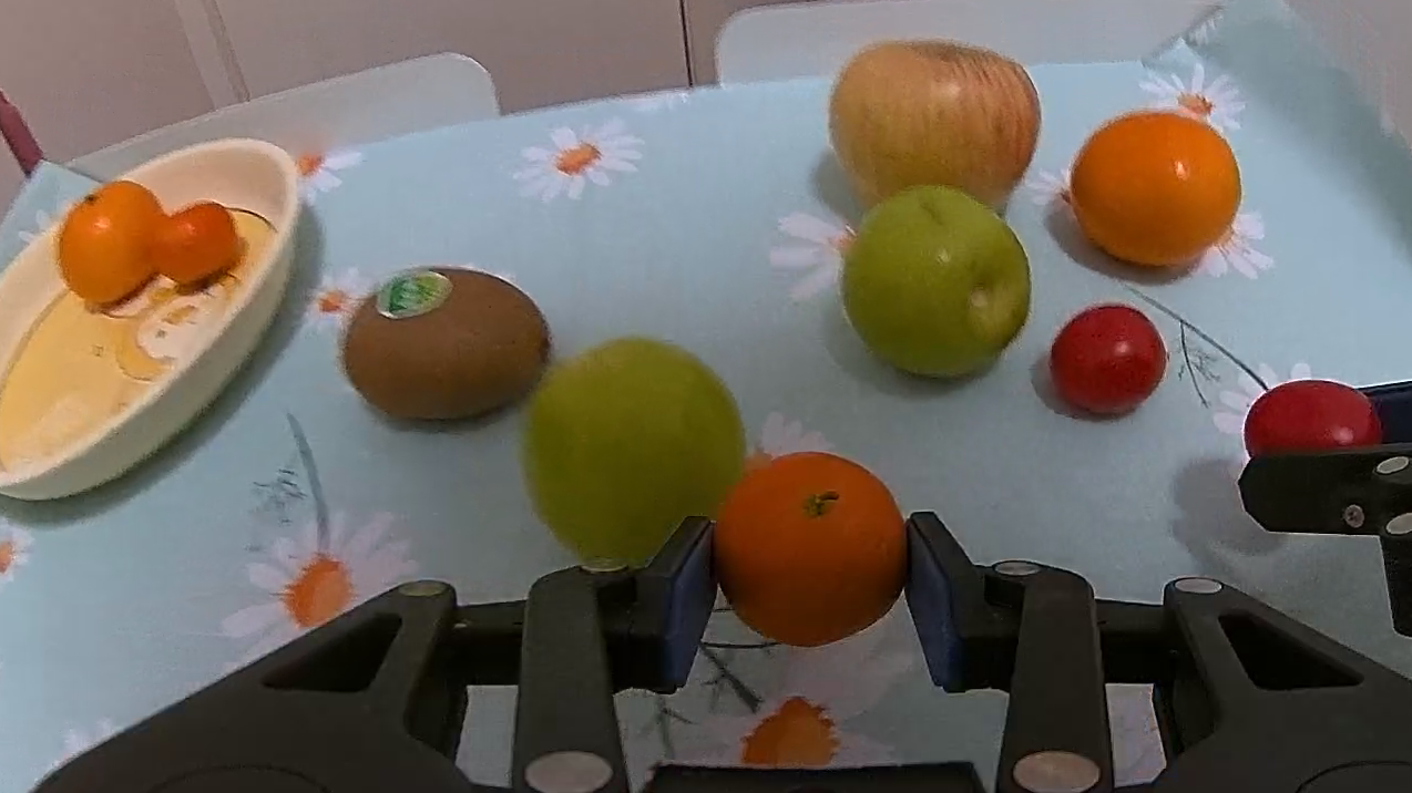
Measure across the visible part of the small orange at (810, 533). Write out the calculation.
True size ≈ 3.4 cm
Endpoints: (810, 452), (810, 645)
Size in the image = 645 - 452 = 193 px
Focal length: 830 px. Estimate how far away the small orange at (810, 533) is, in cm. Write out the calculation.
Depth = focal length * true size / size in the image = 830 * 3.4 / 193 = 14.6 cm
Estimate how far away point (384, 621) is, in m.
0.086
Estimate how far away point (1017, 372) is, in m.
0.242
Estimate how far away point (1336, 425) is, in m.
0.159
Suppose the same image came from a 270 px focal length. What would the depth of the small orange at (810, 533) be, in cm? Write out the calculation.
Depth = focal length * true size / size in the image = 270 * 3.4 / 193 = 4.8 cm
